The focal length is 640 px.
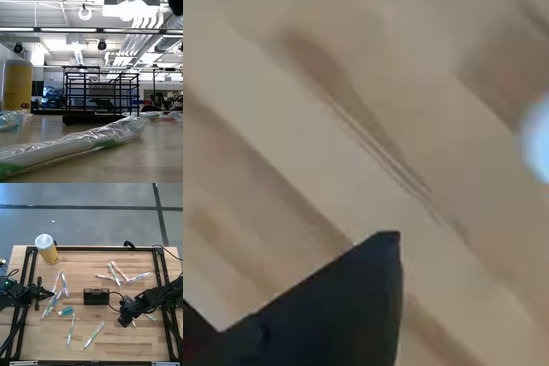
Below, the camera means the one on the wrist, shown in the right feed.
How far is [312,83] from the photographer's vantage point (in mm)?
266

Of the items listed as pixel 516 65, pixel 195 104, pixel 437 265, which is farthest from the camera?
pixel 195 104

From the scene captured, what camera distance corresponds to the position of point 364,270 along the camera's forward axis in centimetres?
9.0

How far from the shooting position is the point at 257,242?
0.311m

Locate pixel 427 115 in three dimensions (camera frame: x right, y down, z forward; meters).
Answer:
(0.024, -0.026, 0.248)

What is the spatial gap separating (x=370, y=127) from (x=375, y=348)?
177 millimetres

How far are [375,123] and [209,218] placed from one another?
103 millimetres

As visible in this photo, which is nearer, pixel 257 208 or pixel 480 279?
pixel 480 279

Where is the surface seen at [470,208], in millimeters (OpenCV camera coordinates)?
(42, 10, 255)

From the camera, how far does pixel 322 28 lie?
0.254 meters

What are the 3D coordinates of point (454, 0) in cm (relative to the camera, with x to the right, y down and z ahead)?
(3.2, -6.6, 22.6)

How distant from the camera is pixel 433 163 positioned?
255 millimetres

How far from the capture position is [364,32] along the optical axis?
0.247m

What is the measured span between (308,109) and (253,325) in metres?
0.202

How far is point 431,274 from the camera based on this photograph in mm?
275

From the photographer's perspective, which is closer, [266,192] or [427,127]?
[427,127]

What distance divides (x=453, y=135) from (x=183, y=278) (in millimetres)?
166

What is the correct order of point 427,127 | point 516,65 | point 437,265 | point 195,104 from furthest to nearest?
point 195,104 > point 437,265 > point 427,127 > point 516,65

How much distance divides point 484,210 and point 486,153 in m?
0.024

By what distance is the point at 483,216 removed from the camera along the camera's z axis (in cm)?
25.4

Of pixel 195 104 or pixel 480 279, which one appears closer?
pixel 480 279

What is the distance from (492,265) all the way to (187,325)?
17.1 cm

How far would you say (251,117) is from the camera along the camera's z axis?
0.286 m
